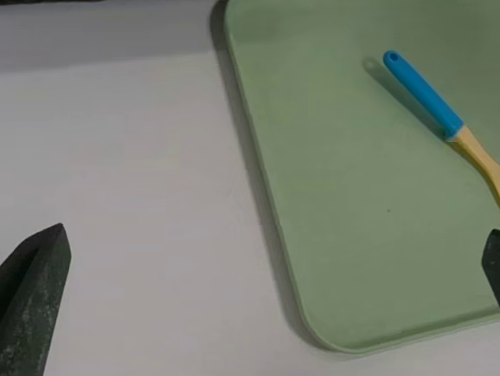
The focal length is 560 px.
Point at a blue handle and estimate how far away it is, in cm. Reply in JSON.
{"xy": [406, 74], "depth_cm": 39.2}
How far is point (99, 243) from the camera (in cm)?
33.7
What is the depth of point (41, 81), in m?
0.357
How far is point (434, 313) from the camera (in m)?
0.372
